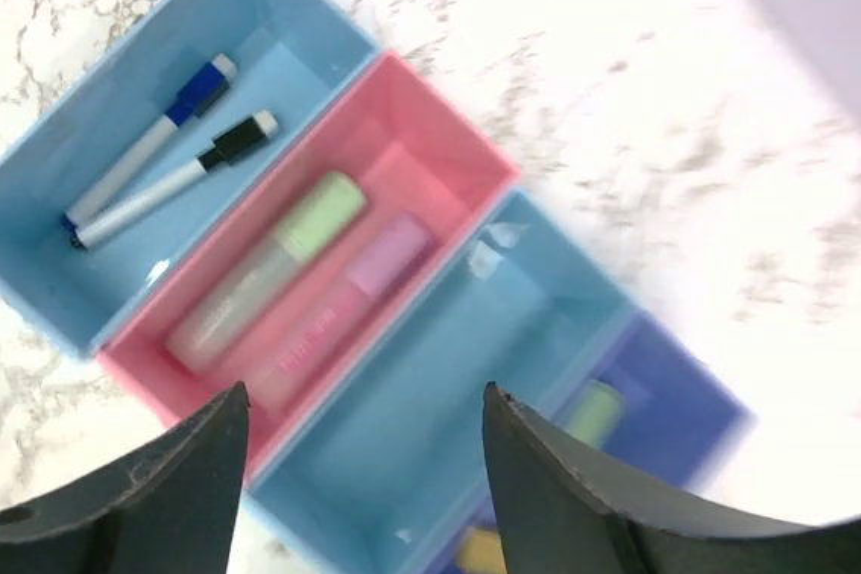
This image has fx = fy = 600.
Query: How far left/right must the TCP travel to sit in line with the blue bin at (251, 8), in cm?
Result: About 5.3cm left, I think.
Query: Estimate the left/right move needed to align the gripper with the pink bin at (394, 135). Answer in cm.
Result: 1.4cm right or so.
Query: Where along the depth axis is the blue bin at (251, 8), counting from the camera, in cm?
Result: That's 27.3cm.
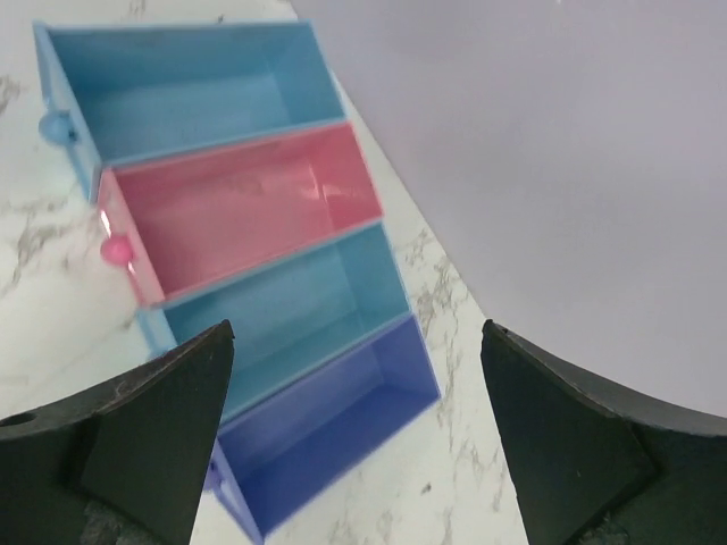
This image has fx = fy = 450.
Query: How far left/right must the TCP travel to sit in line with the light blue bin at (314, 305), in cm?
Result: About 3.6cm left, I think.
Query: Estimate the left/right move needed to align the gripper with the pink bin at (195, 220). Answer in cm.
Result: 11.7cm left or so.
Query: Where along the depth axis is the pink bin at (195, 220), counting from the camera, in cm?
Result: That's 32.2cm.
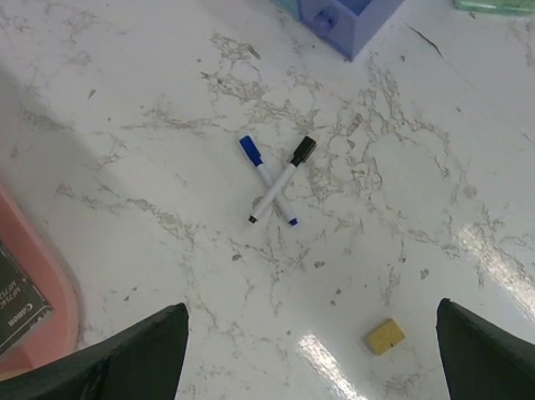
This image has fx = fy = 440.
Query: How far left/right must the TCP travel to sit in line with the blue bin at (344, 17), in cm?
Result: About 2.9cm right, I think.
Query: Estimate the left/right move needed to align the gripper with the tiny tan block at (386, 336). Answer in cm.
Result: 7.0cm right or so.
Query: Where along the depth axis is the blue bin at (344, 17), counting from the camera, in cm?
Result: That's 38.7cm.
